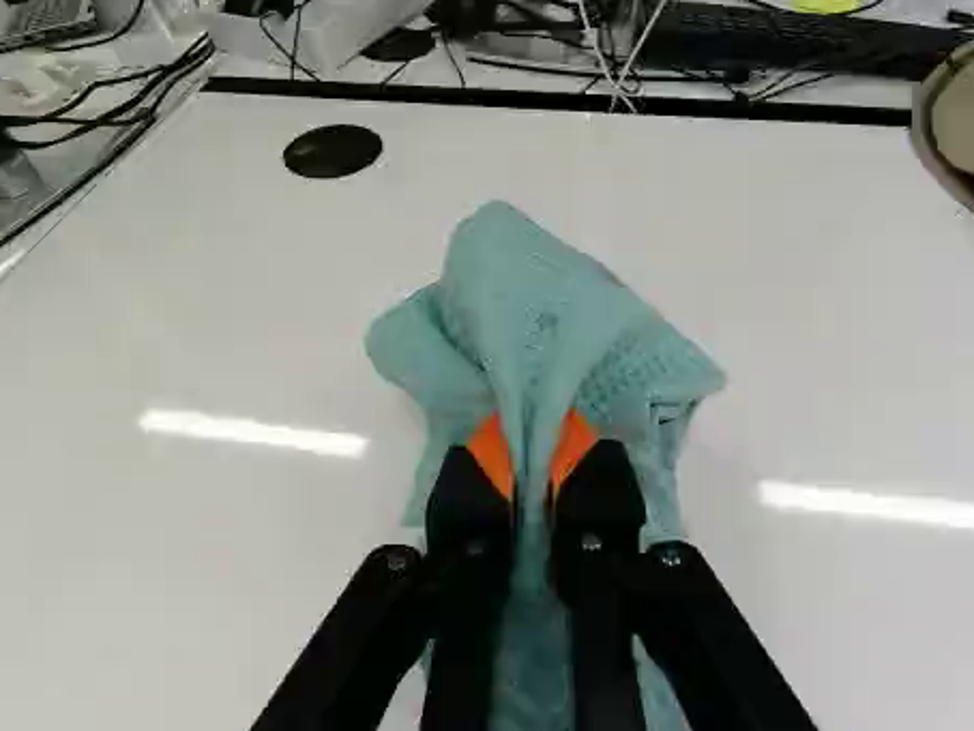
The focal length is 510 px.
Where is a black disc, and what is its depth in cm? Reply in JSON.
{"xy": [329, 151], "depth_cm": 44.6}
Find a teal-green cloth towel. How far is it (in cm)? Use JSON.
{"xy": [530, 333], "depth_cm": 18.4}
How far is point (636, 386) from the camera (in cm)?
18.6
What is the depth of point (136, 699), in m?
0.199
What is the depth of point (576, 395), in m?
0.173
